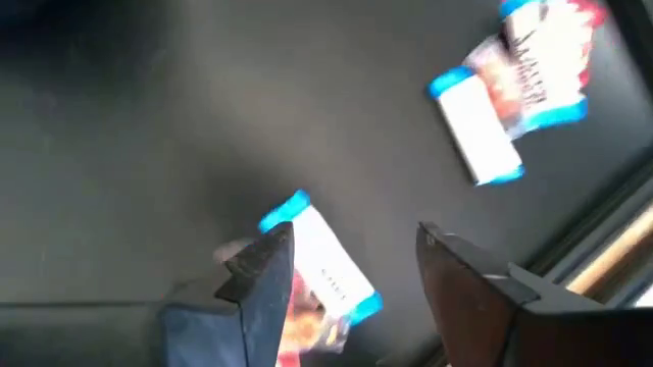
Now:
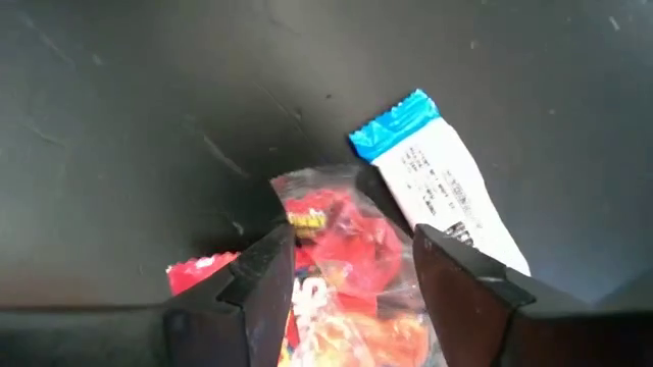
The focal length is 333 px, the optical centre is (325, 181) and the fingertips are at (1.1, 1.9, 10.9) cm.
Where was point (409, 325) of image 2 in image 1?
[308, 322]
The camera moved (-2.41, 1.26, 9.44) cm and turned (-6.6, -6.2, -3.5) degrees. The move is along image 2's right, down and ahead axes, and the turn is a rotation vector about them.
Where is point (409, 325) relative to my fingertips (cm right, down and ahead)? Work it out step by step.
Same point in image 1: (308, 322)
Lens distortion: small
With the camera's turn undone = (308, 322) rotated by (6.6, 6.2, 3.5) degrees = (337, 278)
Shift in x = 337 - 409 = -72 px
Pixels from centre = 337 - 325 = 12 px
Depth = (focal length × move right - pixels from centre × move ahead) / shift = (333 × (-2.41) - 12 × 9.44) / (-72) = (-802.53 - 113.28) / (-72) = -915.81 / (-72) = 12.7 cm
Right of the camera = (x - centre x) × depth / focal length = (409 - 325) × 12.7 / 333 = 3.2 cm
Down from the camera = (y - centre y) × depth / focal length = (325 - 181) × 12.7 / 333 = 5.5 cm
From the fingertips = (right, down, depth) - fingertips = (3.2, 5.5, 12.7) - (1.1, 1.9, 10.9) = (2.1, 3.6, 1.8) cm
Is that point where the fingertips would close? no
